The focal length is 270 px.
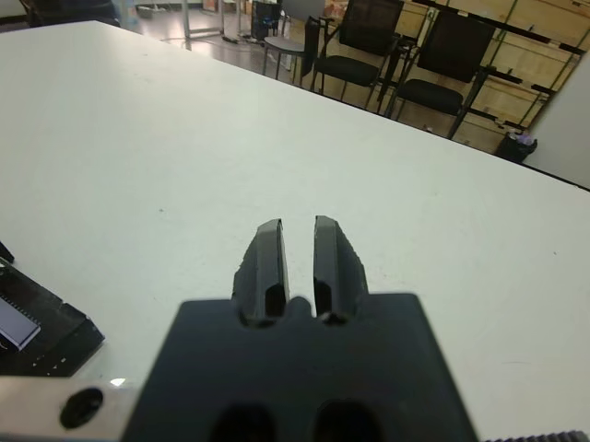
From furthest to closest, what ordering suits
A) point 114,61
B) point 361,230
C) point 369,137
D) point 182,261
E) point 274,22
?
point 274,22 → point 114,61 → point 369,137 → point 361,230 → point 182,261

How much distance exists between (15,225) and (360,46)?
2.527 m

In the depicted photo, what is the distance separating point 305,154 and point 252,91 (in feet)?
0.727

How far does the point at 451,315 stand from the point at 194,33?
4233mm

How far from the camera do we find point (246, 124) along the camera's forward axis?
1.312ft

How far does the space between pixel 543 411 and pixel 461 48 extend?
2494 millimetres

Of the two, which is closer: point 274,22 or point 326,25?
point 326,25

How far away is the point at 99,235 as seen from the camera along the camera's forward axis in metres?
0.217

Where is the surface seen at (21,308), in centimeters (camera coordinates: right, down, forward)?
(-15.6, 4.0, 14.6)

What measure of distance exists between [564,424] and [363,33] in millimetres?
2597

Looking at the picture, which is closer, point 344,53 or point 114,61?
point 114,61

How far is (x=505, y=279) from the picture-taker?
0.262 meters

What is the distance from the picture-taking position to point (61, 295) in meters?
0.178

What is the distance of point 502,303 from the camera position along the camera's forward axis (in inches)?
9.46

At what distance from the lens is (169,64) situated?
0.521m

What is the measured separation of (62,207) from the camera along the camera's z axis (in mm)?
231

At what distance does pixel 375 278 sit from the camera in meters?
0.236

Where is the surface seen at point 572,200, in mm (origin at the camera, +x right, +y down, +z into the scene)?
(402, -54, 403)

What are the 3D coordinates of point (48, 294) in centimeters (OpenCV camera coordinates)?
(-14.8, 3.4, 15.5)

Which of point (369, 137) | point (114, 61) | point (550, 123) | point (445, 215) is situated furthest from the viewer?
point (550, 123)

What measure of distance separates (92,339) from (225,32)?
441.0 centimetres

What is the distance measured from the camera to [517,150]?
203.5 cm
